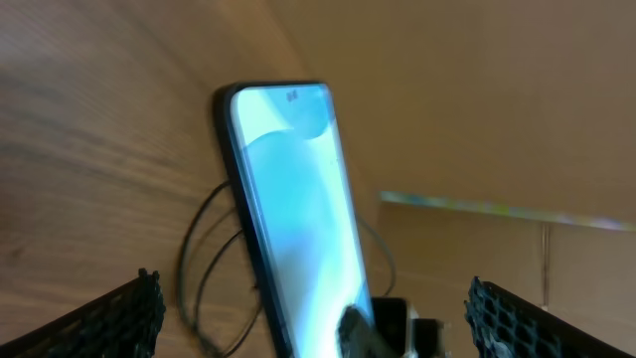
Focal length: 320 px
farther of the surface at (475,185) and the surface at (153,115): the surface at (475,185)
direct distance the surface at (142,53)–the surface at (331,34): 27.2 centimetres
distance camera to the surface at (142,53): 26.9 centimetres
the surface at (331,34) distance from lens: 45.9 centimetres
which farther the surface at (296,293) or the surface at (587,50): the surface at (587,50)
depth at the surface at (489,324): 8.6 centimetres
the surface at (489,324) ↔ the surface at (587,50) distance: 46.1 centimetres
